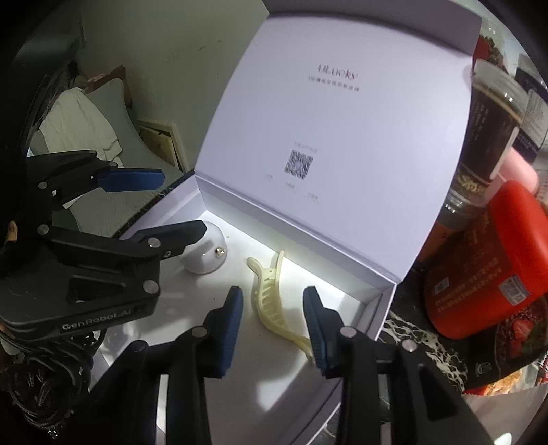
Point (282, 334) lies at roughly 15.9 centimetres from the camera.
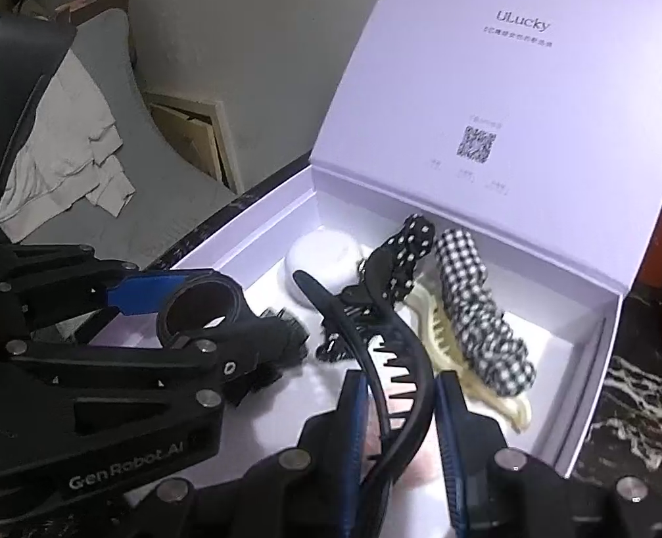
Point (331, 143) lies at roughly 26.9 centimetres from the camera.
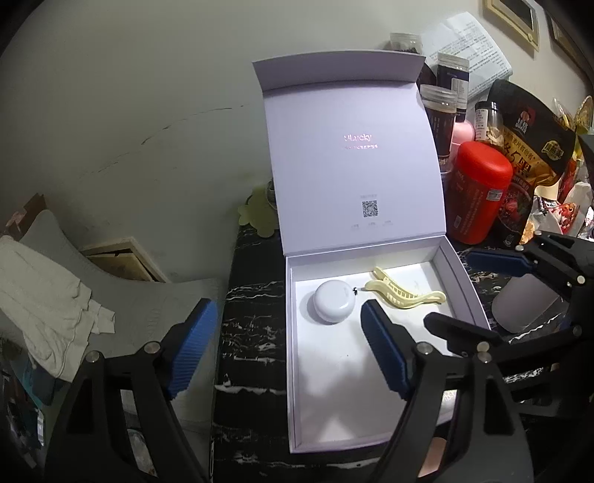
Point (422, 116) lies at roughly 24.1 centimetres from the camera.
